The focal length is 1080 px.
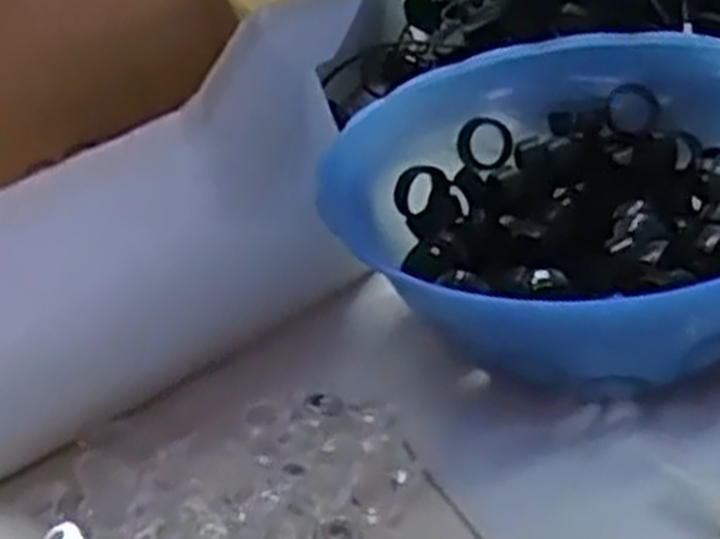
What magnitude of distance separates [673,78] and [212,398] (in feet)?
0.963

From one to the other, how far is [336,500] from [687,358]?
14.9 cm

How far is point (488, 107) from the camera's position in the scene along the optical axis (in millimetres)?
589

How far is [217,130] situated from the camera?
40.1 cm

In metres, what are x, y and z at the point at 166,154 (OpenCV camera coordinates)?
(-0.066, -0.039, 0.374)

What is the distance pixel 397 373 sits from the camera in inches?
20.01

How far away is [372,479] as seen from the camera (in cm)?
44.0

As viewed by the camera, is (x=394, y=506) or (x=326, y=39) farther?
(x=326, y=39)

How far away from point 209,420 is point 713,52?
309 millimetres

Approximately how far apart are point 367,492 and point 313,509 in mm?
24

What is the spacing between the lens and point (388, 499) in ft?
1.420

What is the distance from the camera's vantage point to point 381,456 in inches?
17.80

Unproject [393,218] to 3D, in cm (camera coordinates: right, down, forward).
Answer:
(1.7, -2.5, 53.5)

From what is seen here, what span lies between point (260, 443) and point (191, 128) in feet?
0.494

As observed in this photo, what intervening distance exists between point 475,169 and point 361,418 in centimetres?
15.7

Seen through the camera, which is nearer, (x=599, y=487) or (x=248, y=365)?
(x=599, y=487)

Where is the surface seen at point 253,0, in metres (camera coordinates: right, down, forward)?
(-0.052, -0.131, 0.527)

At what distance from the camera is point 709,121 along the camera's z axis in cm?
57.5

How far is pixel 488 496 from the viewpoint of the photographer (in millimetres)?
429

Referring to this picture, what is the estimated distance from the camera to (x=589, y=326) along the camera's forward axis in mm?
390
